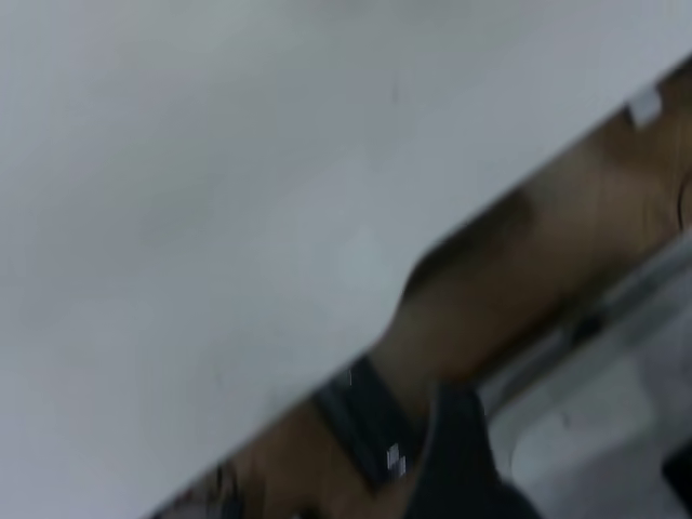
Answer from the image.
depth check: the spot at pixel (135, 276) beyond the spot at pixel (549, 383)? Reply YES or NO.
NO
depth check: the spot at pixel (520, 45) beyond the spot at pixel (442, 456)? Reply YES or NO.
YES
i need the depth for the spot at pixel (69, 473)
36.9 cm
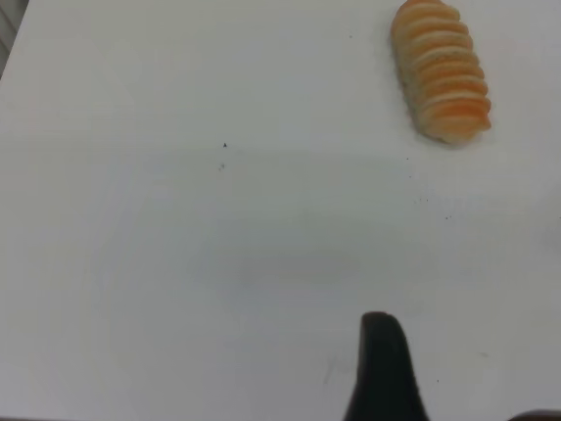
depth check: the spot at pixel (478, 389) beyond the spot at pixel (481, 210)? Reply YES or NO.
NO
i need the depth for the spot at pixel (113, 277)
44.8 cm
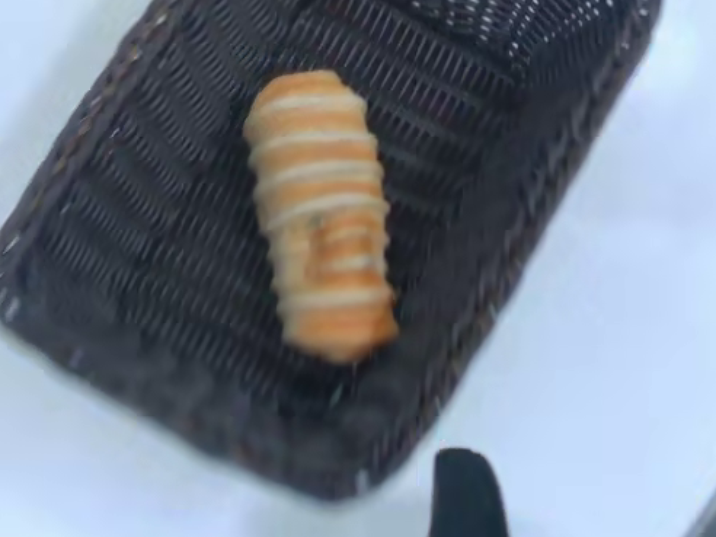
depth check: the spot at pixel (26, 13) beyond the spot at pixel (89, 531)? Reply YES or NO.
YES
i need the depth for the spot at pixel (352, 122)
44.2 cm
